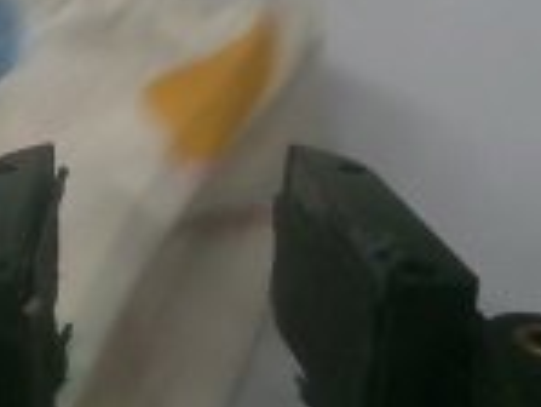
Point (433, 365) appears at a camera distance of 8 cm.
Of point (354, 372) and point (506, 179), the more remote from the camera is point (506, 179).
Of point (41, 168) and point (531, 19), the more distant from the viewpoint is point (531, 19).
Seen from the camera, point (473, 339) lies at a depth of 8 cm.
By my estimate, point (375, 263) is 8 cm from the camera.
distance from point (433, 365) to point (531, 19) is roughly 14 cm
